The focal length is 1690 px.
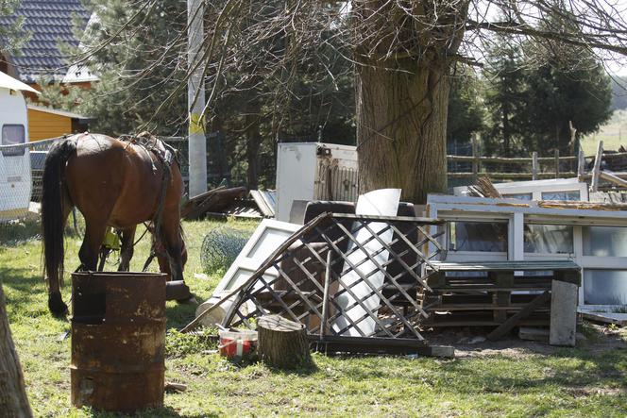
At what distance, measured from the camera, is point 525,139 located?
73.9m

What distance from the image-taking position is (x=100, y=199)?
58.3 feet

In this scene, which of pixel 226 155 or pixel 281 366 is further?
pixel 226 155

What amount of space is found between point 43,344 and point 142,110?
103ft

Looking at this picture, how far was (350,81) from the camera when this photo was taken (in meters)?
46.2

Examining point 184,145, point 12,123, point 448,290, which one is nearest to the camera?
point 448,290

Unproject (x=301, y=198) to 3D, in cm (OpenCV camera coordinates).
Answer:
(-23, -20, 3331)

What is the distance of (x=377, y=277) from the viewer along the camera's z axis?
1797cm

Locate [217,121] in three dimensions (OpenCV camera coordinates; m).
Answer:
(-2.81, -2.58, 49.69)

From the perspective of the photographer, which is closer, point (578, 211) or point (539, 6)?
point (539, 6)

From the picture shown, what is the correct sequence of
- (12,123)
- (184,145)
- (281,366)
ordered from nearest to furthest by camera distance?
1. (281,366)
2. (12,123)
3. (184,145)

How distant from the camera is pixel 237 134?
50469 mm

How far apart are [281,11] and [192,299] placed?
3.77 meters

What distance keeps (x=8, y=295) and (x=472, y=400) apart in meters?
8.81

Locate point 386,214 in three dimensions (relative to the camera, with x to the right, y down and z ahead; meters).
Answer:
(0.81, 0.06, 18.72)

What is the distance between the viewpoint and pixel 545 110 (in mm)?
71312

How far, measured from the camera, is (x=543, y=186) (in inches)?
1121

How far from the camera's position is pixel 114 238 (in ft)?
68.5

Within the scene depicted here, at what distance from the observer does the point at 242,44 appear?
64.4ft

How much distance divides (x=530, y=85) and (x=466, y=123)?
781 cm

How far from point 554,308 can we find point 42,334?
5.13m

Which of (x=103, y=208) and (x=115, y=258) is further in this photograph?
(x=115, y=258)

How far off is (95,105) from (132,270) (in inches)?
969
